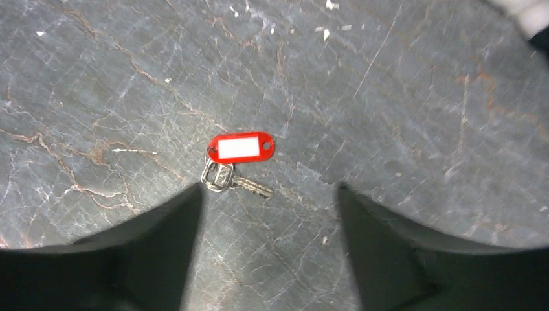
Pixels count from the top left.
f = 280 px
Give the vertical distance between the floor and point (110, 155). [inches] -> Its height is 0 inches.
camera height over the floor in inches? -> It's 8 inches up.
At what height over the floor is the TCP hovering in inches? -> The tips are 2 inches up.
